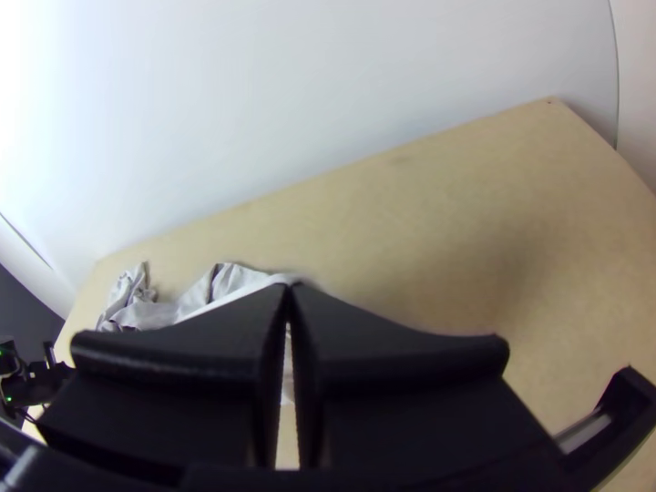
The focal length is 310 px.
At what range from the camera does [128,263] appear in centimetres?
66.7

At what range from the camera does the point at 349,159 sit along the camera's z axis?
54.9cm

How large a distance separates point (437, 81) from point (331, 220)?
0.287 m

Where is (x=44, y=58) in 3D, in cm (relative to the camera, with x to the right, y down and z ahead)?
(-55.7, -35.8, 33.8)

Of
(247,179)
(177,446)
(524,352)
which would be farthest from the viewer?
(247,179)

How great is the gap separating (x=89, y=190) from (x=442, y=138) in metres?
0.781

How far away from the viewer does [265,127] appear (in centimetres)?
50.2

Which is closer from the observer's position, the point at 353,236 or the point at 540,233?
the point at 540,233

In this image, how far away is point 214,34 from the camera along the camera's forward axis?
376 mm

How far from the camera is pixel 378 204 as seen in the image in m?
0.428

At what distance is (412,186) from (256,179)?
1.006 feet

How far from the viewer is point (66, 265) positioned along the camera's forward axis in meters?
0.842

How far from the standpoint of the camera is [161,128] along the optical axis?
0.494 m

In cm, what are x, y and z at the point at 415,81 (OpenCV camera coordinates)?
(14.7, -25.7, 43.9)

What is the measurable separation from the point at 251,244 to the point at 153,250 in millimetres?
318

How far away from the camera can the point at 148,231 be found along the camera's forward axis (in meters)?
0.696

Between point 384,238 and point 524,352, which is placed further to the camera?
point 384,238
